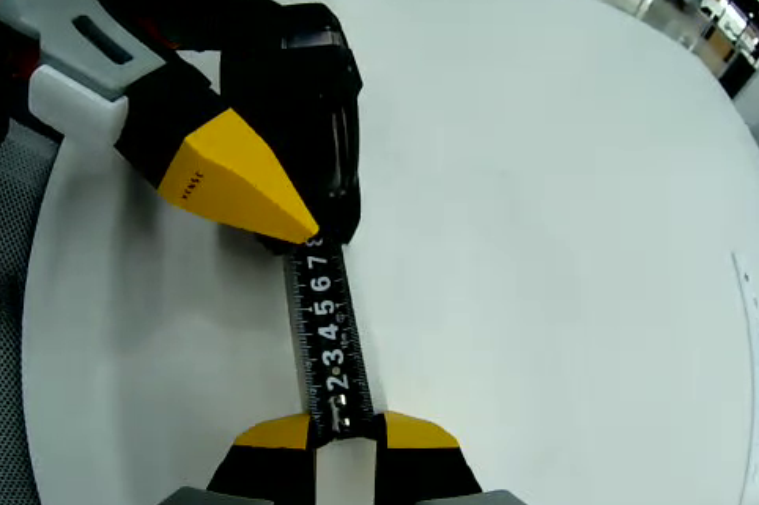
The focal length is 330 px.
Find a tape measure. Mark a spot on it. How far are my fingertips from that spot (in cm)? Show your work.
Where the fingertips would meet: pixel (357, 401), depth ≈ 12.5 cm
Tape measure: pixel (328, 342), depth ≈ 12.0 cm
Ahead = object depth - fingertip depth = 12.0 - 12.5 = -0.5 cm
Right of the fingertips ≈ -1.1 cm
Down from the fingertips ≈ -2.7 cm
Distance = sqrt(ahead^2 + right^2 + down^2) = sqrt((-0.5)^2 + (-1.1)^2 + (-2.7)^2) = 3.0 cm
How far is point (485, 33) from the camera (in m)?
0.23
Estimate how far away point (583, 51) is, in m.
0.23
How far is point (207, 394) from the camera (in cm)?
12.9
